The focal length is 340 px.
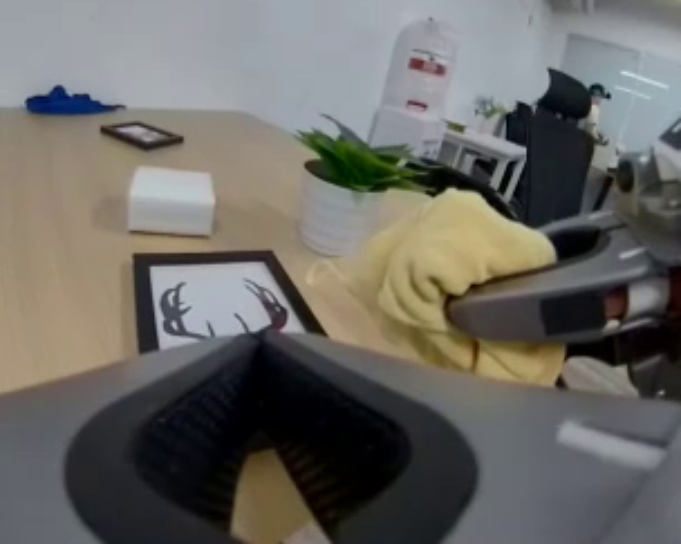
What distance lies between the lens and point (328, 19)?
1.111m

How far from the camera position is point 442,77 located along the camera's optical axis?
1497 millimetres

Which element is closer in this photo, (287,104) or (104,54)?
(104,54)

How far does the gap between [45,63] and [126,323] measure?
2.776ft

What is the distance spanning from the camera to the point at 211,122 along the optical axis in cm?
84.8

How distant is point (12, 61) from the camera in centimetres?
45.9

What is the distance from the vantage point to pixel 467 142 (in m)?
2.186

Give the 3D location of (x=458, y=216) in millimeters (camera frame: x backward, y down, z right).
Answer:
(-175, -27, 61)

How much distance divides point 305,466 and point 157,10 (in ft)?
3.522

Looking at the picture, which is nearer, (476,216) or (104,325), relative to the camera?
(476,216)

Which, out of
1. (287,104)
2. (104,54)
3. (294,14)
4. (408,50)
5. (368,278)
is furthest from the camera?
(408,50)

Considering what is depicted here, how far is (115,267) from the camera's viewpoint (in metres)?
0.276

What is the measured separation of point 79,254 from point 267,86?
1064 mm

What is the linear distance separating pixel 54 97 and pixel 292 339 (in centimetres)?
94.5

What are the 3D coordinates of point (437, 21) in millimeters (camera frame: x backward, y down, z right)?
(-1362, -1154, 543)

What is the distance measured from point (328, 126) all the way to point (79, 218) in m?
1.313

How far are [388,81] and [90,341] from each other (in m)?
1.770

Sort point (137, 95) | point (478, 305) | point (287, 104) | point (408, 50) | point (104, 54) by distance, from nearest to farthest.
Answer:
point (478, 305)
point (104, 54)
point (137, 95)
point (287, 104)
point (408, 50)

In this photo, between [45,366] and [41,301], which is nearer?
[45,366]

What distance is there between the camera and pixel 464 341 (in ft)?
0.637

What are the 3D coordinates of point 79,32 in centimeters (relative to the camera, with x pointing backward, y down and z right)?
(-54.2, -59.6, -65.6)

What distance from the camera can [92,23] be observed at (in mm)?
552

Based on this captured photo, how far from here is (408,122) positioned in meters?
1.569
